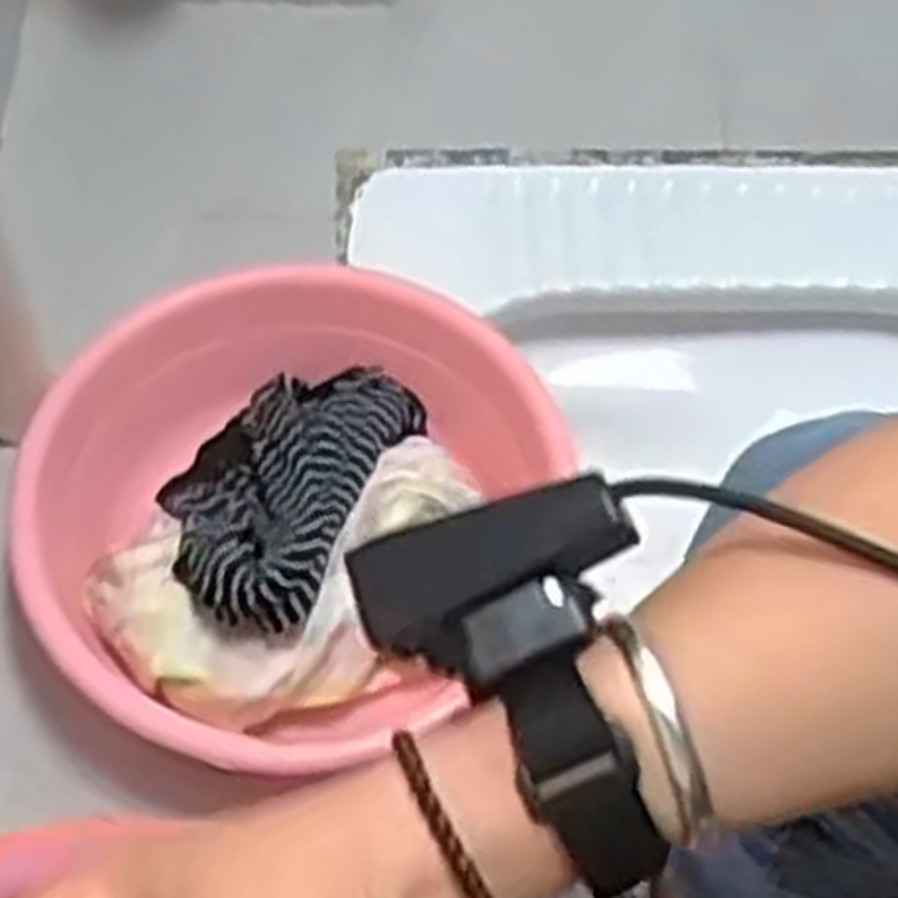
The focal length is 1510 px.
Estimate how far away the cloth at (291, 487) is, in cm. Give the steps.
Edges: (376, 369), (211, 621)
Actual size ≈ 17.2 cm
Size in pixels = √((376 - 211)² + (621 - 369)²) = 301 px
Distance = focal length × actual size / size in pixels = 1510 × 17.2 / 301 = 86.3 cm
